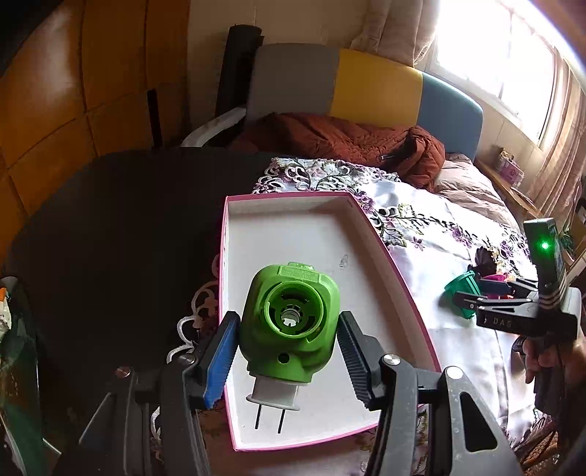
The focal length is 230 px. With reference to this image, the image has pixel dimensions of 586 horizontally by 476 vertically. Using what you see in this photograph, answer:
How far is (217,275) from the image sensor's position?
252 millimetres

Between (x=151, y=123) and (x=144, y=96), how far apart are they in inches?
6.30

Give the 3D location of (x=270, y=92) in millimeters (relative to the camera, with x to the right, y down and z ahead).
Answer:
(-78, -713, 793)

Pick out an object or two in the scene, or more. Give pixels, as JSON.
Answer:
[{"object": "pink tray", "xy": [388, 253]}]

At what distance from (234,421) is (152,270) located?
201mm

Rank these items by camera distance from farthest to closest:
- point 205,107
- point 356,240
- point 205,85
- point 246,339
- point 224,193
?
point 205,107 → point 205,85 → point 224,193 → point 356,240 → point 246,339

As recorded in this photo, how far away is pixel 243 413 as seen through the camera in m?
0.15

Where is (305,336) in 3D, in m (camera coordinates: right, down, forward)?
(0.008, 0.036, 0.095)

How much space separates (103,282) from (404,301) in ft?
1.22

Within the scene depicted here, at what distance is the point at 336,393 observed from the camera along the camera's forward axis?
0.17m

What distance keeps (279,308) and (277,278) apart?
15mm

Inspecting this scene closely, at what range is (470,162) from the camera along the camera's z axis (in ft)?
2.32

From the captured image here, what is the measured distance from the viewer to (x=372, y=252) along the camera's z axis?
0.908 ft

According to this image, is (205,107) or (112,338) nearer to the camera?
(112,338)

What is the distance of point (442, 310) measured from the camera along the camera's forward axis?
0.24m

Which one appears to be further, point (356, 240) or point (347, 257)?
point (356, 240)

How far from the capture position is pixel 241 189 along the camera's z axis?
14.61 inches

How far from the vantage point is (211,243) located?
28.3 cm
